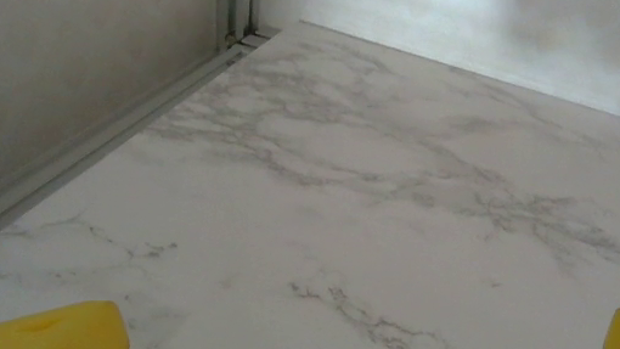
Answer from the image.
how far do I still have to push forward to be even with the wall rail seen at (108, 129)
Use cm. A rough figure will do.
Something like 23 centimetres.
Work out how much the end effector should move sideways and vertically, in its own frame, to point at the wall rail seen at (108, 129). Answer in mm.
Go 181 millimetres left and 58 millimetres down.
